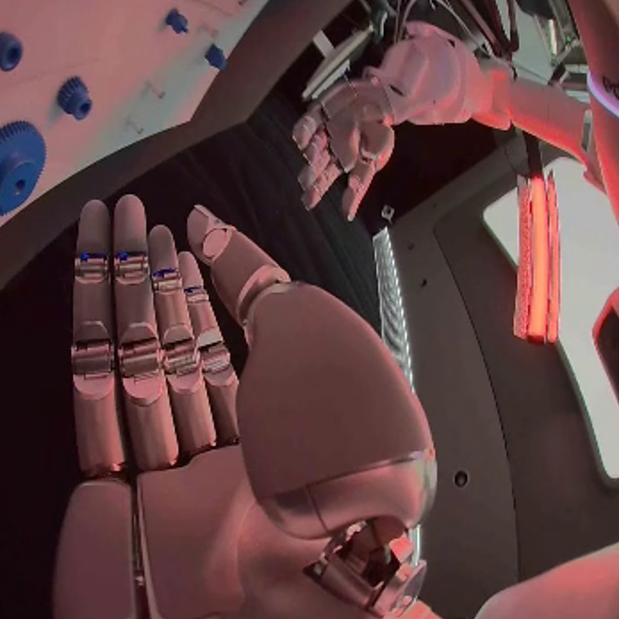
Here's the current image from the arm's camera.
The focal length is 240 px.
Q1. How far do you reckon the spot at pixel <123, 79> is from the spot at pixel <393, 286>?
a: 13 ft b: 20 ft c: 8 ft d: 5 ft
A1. c

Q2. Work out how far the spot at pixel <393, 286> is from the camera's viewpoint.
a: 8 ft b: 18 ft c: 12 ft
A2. a

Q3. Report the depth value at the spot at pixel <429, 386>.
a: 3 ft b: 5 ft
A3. b

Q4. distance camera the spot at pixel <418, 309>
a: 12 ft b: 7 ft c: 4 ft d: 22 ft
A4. b

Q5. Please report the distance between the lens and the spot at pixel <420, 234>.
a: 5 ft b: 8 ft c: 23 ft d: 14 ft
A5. b

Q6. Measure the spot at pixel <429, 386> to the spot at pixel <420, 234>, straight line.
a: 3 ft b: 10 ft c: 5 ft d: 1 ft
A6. c

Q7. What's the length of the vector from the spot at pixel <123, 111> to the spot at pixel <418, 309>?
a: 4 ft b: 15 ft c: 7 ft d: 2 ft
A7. c

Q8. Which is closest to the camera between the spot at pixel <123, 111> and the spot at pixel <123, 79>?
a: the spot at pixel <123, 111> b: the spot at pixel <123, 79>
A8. b

